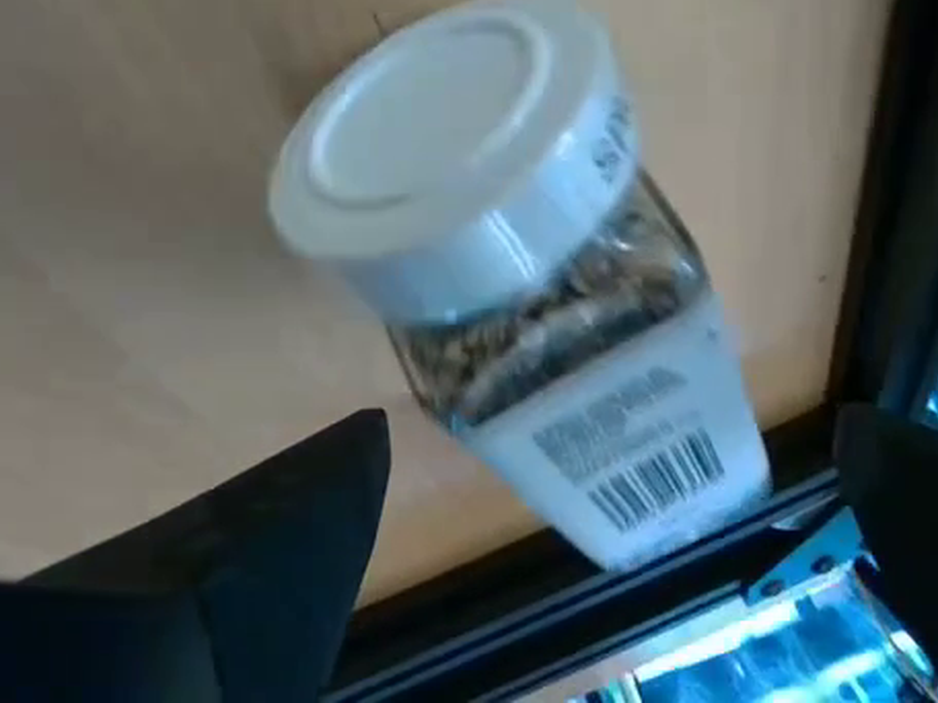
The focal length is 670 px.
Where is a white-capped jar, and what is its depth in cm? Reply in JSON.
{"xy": [463, 192], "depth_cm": 7.2}
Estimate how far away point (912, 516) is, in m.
0.085
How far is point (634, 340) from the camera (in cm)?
8.9
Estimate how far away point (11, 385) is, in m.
0.114
